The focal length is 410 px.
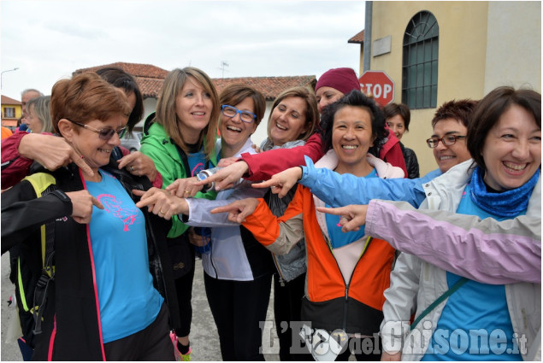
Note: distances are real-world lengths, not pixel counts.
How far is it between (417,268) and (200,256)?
1625 mm

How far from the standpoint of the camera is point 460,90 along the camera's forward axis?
373 inches

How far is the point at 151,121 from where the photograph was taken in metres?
2.79

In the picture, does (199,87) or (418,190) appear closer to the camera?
(418,190)

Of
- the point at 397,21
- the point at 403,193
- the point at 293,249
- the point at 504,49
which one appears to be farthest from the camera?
the point at 397,21

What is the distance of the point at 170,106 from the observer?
8.66ft

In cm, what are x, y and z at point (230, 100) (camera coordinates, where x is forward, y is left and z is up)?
(286, 29, 57)

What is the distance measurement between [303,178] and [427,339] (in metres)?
0.90

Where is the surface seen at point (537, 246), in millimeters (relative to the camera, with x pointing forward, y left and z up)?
(1452, -942, -230)

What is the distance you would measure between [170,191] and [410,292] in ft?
4.24

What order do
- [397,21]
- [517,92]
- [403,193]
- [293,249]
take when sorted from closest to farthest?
[517,92] < [403,193] < [293,249] < [397,21]

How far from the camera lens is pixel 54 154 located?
171 centimetres

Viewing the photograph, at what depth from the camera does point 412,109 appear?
11.3 m

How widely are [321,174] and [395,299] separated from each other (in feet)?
2.23

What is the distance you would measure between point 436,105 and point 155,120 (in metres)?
9.35

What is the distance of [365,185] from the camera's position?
2.07 metres

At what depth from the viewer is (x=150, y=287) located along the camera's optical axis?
80.4 inches

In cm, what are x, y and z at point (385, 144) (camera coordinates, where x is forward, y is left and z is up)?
(255, -71, 23)

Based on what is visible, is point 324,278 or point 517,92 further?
point 324,278

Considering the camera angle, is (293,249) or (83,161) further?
(293,249)

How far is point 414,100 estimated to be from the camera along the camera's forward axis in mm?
11367

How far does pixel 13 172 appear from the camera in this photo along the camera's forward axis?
5.93 feet

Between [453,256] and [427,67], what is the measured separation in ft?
34.1
